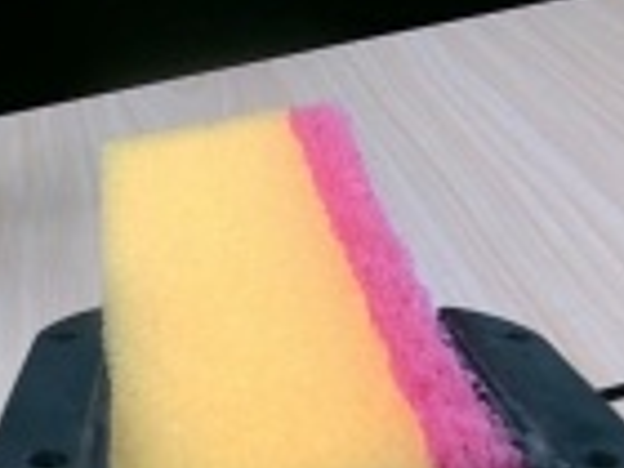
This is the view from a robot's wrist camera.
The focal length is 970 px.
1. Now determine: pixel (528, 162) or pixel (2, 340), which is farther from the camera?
pixel (528, 162)
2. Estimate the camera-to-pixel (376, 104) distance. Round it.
roughly 45cm
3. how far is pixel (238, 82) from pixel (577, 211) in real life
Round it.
roughly 20cm
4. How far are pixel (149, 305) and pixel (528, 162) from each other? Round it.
roughly 33cm
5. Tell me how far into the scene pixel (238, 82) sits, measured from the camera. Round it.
roughly 49cm
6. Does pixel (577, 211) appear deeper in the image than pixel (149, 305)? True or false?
true
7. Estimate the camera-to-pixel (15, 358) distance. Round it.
roughly 32cm
